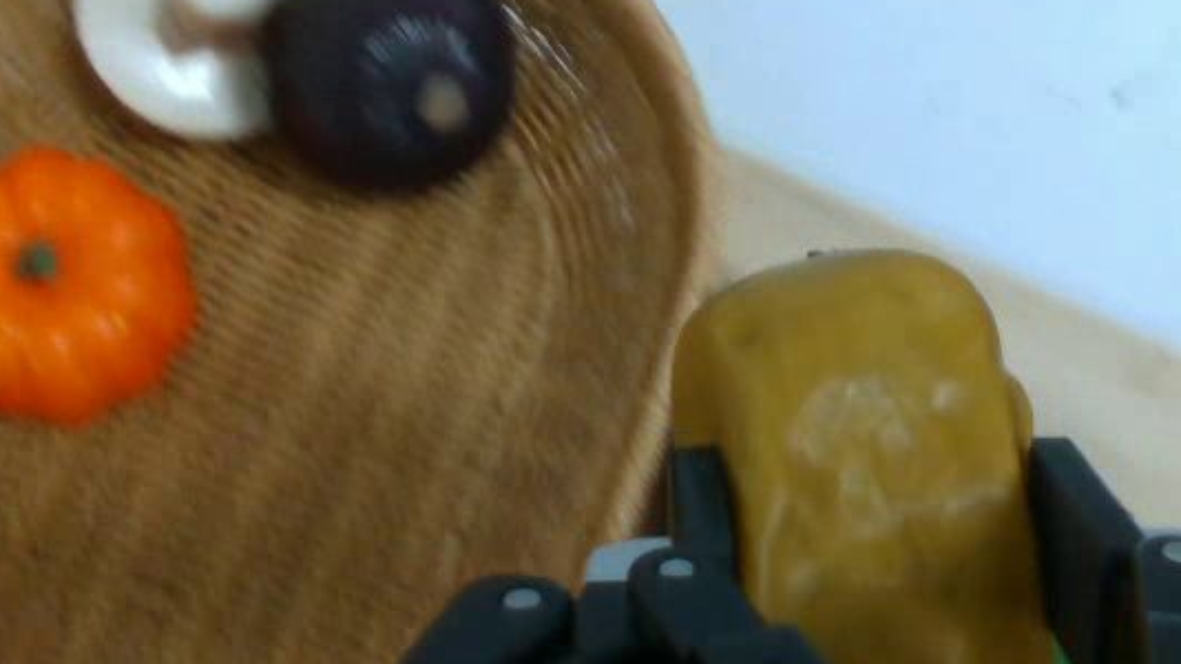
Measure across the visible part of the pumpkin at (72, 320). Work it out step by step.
Actual span: about 7.9 cm
Opposite edges: (72, 158), (72, 423)
Span in pixels = 423 - 158 = 265 px
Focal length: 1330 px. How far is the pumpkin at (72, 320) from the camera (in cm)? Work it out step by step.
Depth = focal length * actual span / span in pixels = 1330 * 7.9 / 265 = 39.6 cm
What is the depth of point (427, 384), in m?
0.438
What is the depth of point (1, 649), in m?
0.397
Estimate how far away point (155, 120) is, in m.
0.426
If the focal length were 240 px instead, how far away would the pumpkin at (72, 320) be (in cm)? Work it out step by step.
Depth = focal length * actual span / span in pixels = 240 * 7.9 / 265 = 7.2 cm
